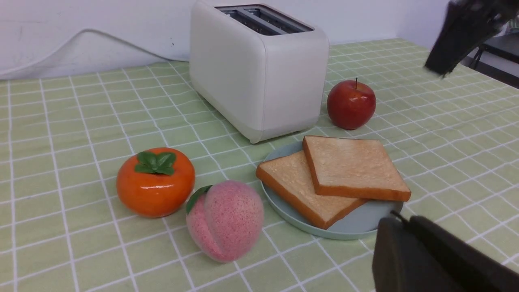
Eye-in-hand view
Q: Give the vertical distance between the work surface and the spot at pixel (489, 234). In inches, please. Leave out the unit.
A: 0.0
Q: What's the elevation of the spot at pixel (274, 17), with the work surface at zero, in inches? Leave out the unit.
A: 6.3
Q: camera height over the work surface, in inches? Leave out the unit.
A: 12.2
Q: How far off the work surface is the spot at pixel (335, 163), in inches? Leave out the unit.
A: 1.6
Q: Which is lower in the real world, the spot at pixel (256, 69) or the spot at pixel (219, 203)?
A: spot at pixel (219, 203)
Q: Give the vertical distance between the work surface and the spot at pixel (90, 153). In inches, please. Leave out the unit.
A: 0.0
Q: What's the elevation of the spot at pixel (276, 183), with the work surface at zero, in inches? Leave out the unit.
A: 1.2
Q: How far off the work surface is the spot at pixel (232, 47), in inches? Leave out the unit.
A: 5.4
